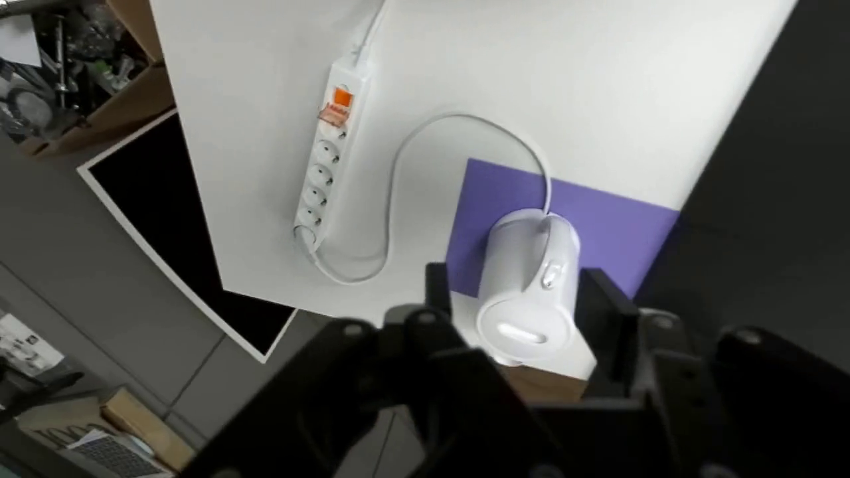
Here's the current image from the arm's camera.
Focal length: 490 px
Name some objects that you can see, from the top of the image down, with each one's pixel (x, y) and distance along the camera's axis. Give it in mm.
1. white power strip: [347, 89]; 626 mm
2. cardboard box: [149, 94]; 1165 mm
3. black board: [149, 184]; 1304 mm
4. purple mat: [622, 236]; 695 mm
5. black board: [762, 238]; 644 mm
6. white electric kettle: [528, 289]; 569 mm
7. cardboard box: [58, 425]; 1332 mm

